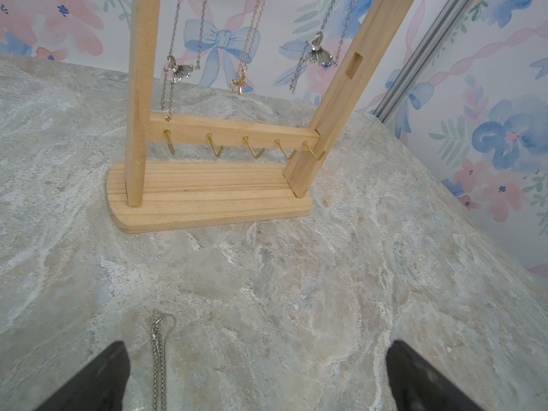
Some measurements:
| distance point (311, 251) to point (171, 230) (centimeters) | 16.5 |
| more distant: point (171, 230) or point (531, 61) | point (531, 61) |
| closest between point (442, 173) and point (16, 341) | point (16, 341) |
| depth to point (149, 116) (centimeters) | 21.0 |
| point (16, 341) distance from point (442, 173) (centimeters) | 78.4 |
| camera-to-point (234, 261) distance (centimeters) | 28.1 |
